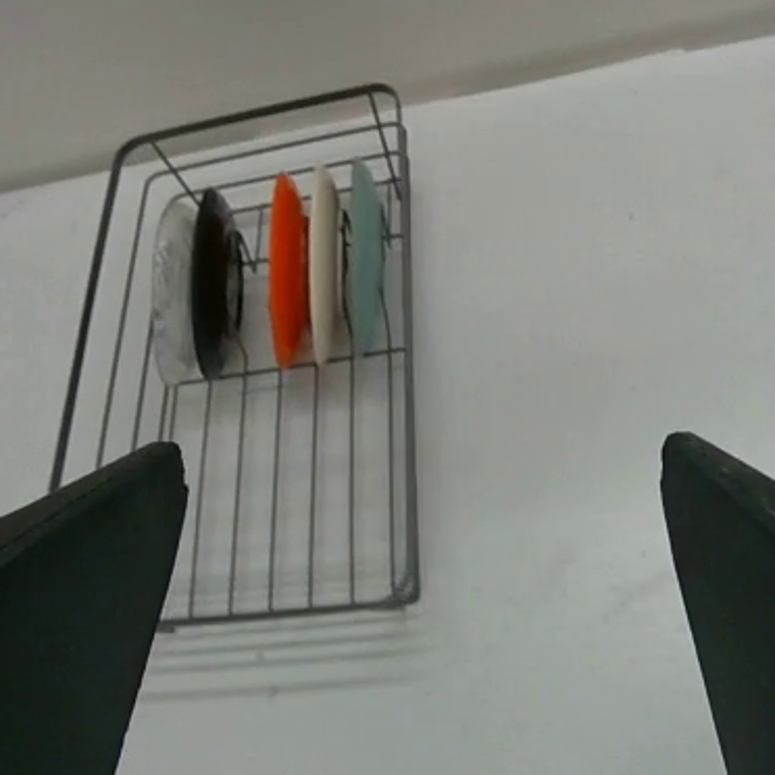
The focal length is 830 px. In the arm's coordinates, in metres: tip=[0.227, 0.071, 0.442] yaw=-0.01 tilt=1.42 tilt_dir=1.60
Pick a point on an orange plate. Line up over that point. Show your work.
Orange plate: pixel (290, 311)
Spot straight below the gripper: (613, 723)
Offset right in the picture ≈ -0.185 m
Offset up in the picture ≈ 0.258 m
Picture right, in the arm's axes = (cos(yaw), sin(yaw)) = (cos(-0.01), sin(-0.01)) = (1.000, -0.010)
Picture up, in the arm's axes = (-sin(yaw), cos(yaw)) = (0.010, 1.000)
Move = offset right * picture right + offset up * picture up = -0.185 * (1.000, -0.010) + 0.258 * (0.010, 1.000) = (-0.182, 0.260) m
Goal = tip + move = (0.227, 0.071) + (-0.182, 0.260) = (0.045, 0.331) m
Distance to move = sqrt((-0.182)^2 + 0.260^2) = 0.317 m
Already lined up (within 0.02 m)? 0.317 >= 0.02, so no
